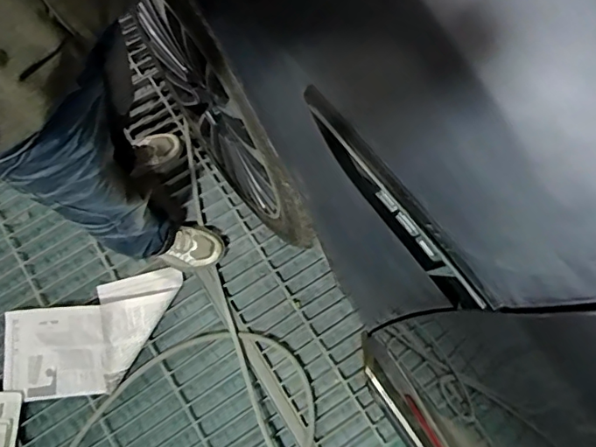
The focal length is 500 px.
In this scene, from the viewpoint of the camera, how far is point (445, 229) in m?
0.37

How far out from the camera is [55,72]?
0.943ft

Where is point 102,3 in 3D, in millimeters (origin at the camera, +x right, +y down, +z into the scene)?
(-120, -135, 290)

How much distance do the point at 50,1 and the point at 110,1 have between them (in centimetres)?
4.0

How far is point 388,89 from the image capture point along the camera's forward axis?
1.152ft

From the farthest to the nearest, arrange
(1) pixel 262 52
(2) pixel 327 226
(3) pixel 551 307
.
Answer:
1. (2) pixel 327 226
2. (1) pixel 262 52
3. (3) pixel 551 307

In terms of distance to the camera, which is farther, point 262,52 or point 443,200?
point 262,52

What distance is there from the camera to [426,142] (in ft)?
1.14

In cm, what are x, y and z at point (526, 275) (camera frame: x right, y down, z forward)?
(14.4, 3.2, 33.9)

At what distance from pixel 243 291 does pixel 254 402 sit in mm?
250

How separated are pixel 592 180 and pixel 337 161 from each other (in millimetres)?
201

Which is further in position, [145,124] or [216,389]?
[145,124]

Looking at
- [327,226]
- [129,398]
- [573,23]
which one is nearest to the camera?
[573,23]

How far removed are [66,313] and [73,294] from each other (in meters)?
0.08

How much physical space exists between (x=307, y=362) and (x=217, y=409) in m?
0.23

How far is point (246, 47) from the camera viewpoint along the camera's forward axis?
0.46 metres

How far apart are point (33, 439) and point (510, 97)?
120.7 cm

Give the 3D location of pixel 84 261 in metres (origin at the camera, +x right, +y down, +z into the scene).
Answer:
(-0.528, 0.093, 1.208)

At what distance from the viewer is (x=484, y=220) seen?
343 mm

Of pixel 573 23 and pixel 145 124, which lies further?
pixel 145 124

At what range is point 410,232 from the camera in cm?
40.7

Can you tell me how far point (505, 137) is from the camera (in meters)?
0.30

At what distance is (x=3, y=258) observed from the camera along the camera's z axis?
1197mm
